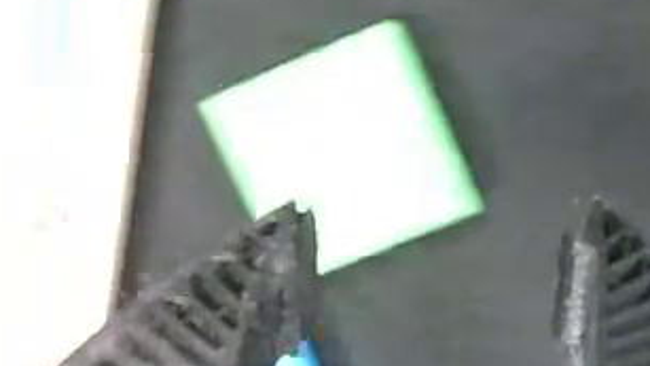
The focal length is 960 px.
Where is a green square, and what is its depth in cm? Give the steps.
Position in the image: (339, 147)
Opposite edges: (241, 198), (444, 111)
Size in pixels = sqrt((444 - 241)^2 + (198 - 111)^2) = 221 px
Actual size ≈ 3.8 cm
Depth = focal length * actual size / size in pixels = 960 * 3.8 / 221 = 16.5 cm
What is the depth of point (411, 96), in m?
0.162
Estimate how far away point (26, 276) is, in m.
0.173
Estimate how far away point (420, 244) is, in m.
0.178
